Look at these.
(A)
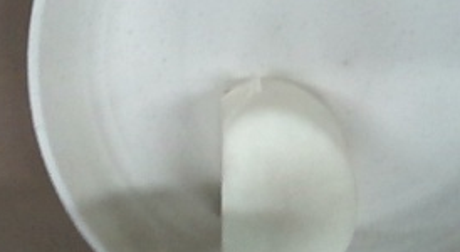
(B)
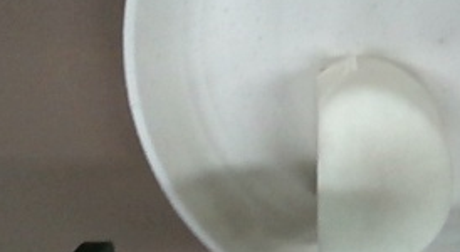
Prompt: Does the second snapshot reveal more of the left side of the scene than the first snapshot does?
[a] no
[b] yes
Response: b

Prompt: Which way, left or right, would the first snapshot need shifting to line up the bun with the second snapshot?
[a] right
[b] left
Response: a

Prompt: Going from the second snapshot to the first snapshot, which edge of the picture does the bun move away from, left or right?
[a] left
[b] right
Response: b

